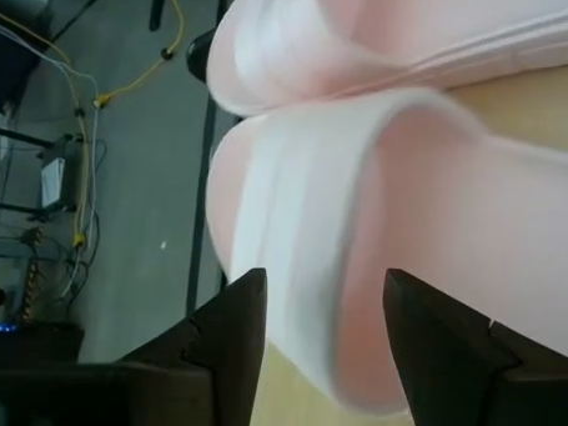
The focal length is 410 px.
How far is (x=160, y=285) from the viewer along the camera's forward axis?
1.851 metres

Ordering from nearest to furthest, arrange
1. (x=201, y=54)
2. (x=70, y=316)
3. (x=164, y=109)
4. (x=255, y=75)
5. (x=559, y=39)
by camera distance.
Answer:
(x=559, y=39) < (x=255, y=75) < (x=201, y=54) < (x=164, y=109) < (x=70, y=316)

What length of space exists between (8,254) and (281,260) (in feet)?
9.406

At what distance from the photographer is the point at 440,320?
7.4cm

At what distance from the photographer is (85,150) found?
2.720 metres

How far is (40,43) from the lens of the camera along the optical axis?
356.1 cm

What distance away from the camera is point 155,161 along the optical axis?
208.8cm

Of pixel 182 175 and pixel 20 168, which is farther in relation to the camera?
pixel 20 168

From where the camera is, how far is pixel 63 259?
8.486 feet

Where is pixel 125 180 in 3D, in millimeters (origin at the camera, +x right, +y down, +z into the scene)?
(-885, -181, 2272)

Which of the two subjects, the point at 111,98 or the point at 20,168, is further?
the point at 20,168

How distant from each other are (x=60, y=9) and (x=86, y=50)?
1.048 meters

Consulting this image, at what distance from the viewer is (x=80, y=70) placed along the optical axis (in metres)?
3.066

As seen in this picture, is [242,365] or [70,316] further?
[70,316]

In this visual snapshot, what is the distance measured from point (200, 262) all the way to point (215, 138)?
54.5 centimetres

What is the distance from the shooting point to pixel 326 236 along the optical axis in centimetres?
11.8

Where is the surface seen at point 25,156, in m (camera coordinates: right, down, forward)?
(-2.108, -0.458, 3.315)

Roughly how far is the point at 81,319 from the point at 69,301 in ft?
0.675

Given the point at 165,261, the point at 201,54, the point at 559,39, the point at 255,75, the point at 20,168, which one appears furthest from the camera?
the point at 20,168

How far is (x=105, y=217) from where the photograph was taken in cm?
235.3

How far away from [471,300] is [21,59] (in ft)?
14.398

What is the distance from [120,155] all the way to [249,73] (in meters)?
2.380

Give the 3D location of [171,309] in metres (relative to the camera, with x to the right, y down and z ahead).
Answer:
(-0.489, 0.419, 1.765)
